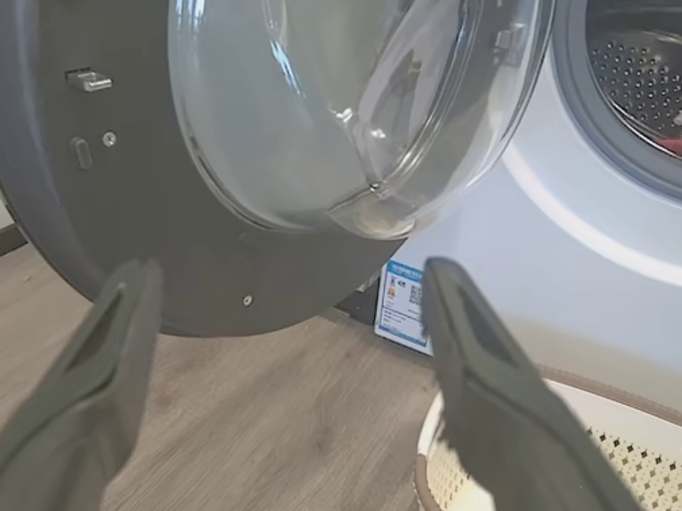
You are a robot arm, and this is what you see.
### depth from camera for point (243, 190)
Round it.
It's roughly 40 centimetres from the lens.

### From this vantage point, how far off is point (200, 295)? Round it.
Its depth is about 43 centimetres.

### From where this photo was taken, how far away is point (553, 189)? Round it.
69 centimetres or so.

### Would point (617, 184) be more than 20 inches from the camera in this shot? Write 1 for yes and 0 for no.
1

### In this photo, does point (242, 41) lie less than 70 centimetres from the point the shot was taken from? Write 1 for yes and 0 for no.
1

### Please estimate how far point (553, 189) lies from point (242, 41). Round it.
I get 44 centimetres.

